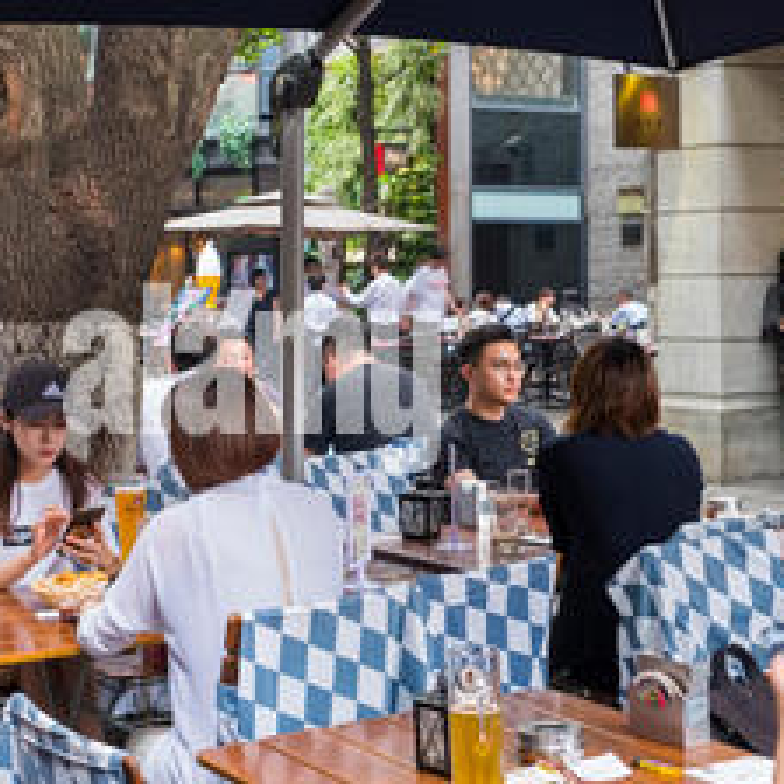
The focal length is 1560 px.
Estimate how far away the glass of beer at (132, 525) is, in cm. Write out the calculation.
Edge pixels: (120, 484), (126, 560)
Physical span ≈ 26.4 cm
Span in pixels = √((126 − 120)² + (560 − 484)²) = 76 px
Distance = focal length × physical span ÷ span in pixels = 1560 × 26.4 ÷ 76 = 541.9 cm
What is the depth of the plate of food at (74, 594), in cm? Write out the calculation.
Edge pixels: (30, 587), (108, 584)
Physical span ≈ 25.2 cm
Span in pixels = √((108 − 30)² + (587 − 584)²) = 78 px
Distance = focal length × physical span ÷ span in pixels = 1560 × 25.2 ÷ 78 = 504.0 cm
